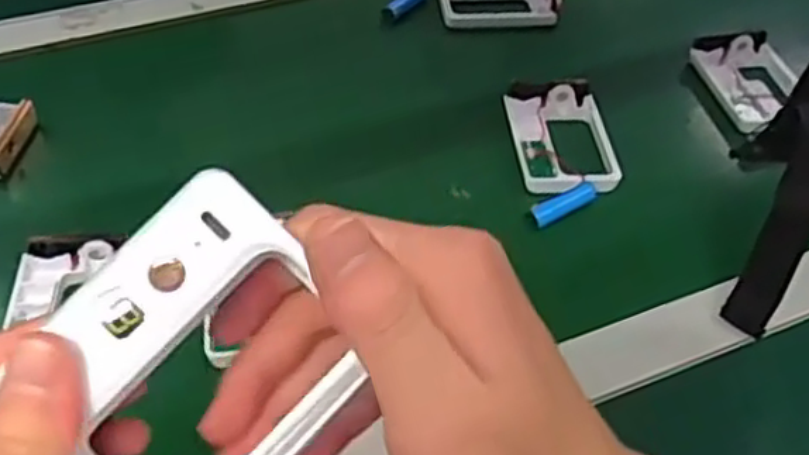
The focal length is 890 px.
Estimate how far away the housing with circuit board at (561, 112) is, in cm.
63.3
